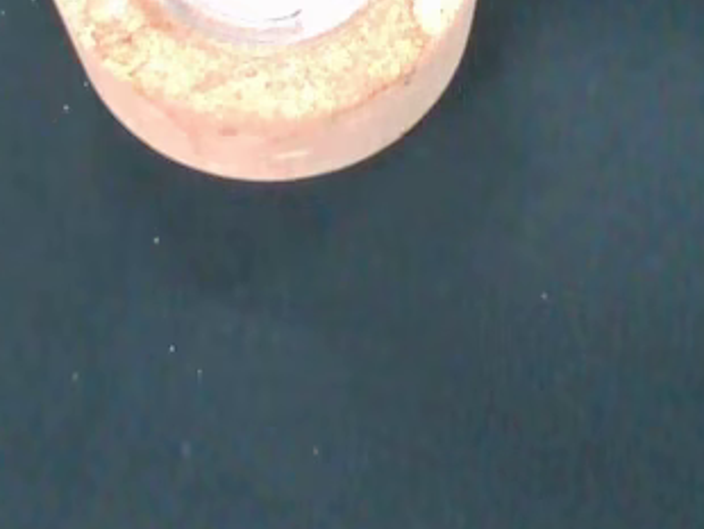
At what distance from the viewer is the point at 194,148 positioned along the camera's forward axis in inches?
9.93

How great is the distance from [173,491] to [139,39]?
3.13 inches

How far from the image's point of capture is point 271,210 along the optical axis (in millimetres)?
260

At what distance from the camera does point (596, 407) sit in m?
0.250

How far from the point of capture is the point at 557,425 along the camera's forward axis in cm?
24.9

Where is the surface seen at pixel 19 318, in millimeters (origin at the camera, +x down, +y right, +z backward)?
(10, -61, -253)

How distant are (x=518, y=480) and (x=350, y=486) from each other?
30 mm

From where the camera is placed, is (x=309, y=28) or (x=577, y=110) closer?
(x=309, y=28)

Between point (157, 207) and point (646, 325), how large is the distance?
9.3 cm

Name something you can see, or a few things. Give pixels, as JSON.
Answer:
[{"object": "cork ring", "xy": [262, 73]}]

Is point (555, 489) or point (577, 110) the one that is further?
point (577, 110)

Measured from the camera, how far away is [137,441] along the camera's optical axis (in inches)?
9.70

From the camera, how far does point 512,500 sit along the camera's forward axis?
24.5cm

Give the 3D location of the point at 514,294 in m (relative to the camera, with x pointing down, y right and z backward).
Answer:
(0.005, 0.030, -0.256)

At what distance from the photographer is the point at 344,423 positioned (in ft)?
0.814

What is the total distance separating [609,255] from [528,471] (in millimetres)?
43

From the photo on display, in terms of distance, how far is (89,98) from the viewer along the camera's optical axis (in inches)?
10.46
